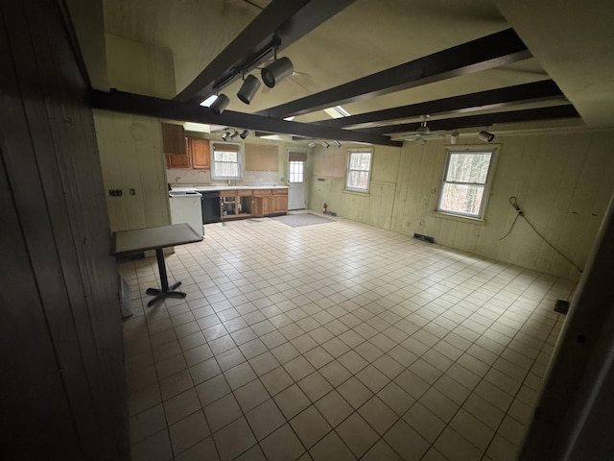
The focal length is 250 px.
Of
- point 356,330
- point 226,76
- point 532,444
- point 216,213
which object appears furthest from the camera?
point 216,213

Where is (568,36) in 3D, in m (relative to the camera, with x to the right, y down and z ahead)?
(1.30, -0.97, 1.22)

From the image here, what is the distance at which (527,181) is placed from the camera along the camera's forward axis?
4.12m

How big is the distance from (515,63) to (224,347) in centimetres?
360

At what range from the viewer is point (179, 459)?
4.45 ft

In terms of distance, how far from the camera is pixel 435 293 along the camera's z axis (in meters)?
3.30

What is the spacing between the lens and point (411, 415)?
167cm

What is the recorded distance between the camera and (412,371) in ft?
6.66

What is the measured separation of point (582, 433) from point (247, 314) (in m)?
2.58

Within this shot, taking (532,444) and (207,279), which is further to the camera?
(207,279)

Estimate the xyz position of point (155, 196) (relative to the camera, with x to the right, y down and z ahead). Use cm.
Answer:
(-236, -53, 382)

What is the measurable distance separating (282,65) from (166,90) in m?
2.73

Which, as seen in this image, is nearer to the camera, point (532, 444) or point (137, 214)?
point (532, 444)

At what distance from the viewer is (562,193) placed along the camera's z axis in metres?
3.81

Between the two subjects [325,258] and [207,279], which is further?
[325,258]

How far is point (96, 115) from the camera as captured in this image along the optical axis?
3.18 m

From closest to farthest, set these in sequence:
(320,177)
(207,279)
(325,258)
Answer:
(207,279)
(325,258)
(320,177)

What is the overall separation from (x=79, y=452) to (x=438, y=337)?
2.68 metres

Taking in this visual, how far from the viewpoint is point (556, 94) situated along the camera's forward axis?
7.16 feet

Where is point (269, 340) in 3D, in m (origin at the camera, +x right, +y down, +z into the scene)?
(-0.35, 1.02, 2.27)

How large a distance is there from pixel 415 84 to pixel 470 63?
454mm

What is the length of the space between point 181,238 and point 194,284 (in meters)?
0.90

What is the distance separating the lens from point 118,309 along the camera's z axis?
6.72 feet
